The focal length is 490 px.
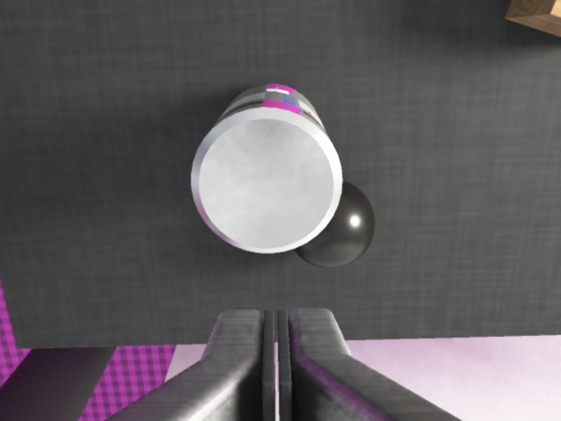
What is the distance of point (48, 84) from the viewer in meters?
0.313

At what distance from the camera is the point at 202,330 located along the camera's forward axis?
374 mm

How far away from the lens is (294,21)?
30.0 cm

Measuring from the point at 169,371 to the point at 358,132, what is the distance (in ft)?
2.344

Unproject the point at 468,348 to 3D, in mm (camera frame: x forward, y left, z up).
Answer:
(932, -360, -265)

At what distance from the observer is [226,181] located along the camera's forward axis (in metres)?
0.208

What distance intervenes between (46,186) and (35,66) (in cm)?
8.0

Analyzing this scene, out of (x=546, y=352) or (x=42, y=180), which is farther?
(x=546, y=352)

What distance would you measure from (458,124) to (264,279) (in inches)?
6.81

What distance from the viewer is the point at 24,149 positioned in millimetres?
327

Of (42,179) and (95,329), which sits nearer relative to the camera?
(42,179)

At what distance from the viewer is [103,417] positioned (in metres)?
1.582

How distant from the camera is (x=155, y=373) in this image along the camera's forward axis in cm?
152.5

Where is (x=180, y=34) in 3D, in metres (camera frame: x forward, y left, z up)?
(0.303, 0.062, 0.109)

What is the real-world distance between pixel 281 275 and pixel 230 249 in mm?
42

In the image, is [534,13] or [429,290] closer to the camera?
[534,13]

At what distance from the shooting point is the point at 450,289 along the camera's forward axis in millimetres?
362

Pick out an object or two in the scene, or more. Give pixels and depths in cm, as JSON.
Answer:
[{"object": "ball", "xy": [342, 232], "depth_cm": 28.5}, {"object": "can", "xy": [266, 172], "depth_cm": 20.6}]
